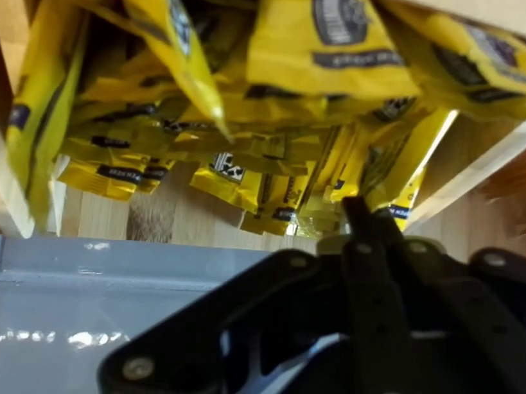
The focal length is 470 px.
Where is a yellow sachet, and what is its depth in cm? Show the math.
Position in the image: (322, 48)
Edges: (255, 26), (398, 54)
Size in pixels = √((398 - 255)² + (54 - 26)²) = 146 px
Physical size ≈ 2.8 cm
Distance = focal length · physical size / size in pixels = 470 · 2.8 / 146 = 9.0 cm
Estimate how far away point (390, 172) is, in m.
0.173
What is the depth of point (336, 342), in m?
0.096
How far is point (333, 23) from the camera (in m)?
0.096
